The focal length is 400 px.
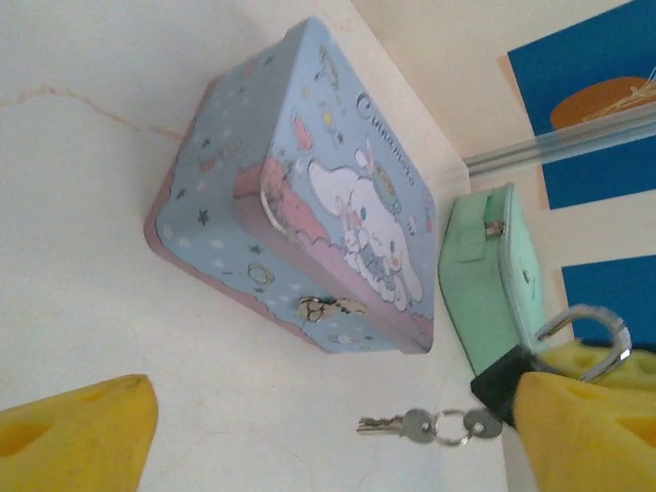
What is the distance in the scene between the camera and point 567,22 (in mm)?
524

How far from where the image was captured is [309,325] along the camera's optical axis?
24.4cm

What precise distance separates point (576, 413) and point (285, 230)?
0.108 meters

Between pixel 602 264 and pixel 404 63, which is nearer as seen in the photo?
pixel 404 63

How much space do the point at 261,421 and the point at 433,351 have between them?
0.286 m

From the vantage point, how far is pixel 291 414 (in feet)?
0.810

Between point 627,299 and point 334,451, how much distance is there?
2.041ft

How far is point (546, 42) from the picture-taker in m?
0.554

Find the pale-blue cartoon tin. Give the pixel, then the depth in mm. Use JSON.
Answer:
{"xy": [337, 205], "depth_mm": 190}

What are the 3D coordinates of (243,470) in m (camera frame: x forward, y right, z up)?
(0.209, -0.044, -0.118)

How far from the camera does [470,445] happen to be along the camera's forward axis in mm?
515

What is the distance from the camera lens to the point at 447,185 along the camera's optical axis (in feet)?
2.134

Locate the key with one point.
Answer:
(420, 423)

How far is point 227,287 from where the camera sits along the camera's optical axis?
21.2 cm

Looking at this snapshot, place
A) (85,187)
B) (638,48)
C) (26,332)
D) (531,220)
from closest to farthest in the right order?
(26,332), (85,187), (638,48), (531,220)

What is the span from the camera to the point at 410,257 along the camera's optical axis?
0.257 meters

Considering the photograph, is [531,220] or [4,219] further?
[531,220]

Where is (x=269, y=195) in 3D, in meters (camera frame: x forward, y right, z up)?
(0.148, -0.022, 0.018)

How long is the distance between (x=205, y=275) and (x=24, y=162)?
3.46 inches
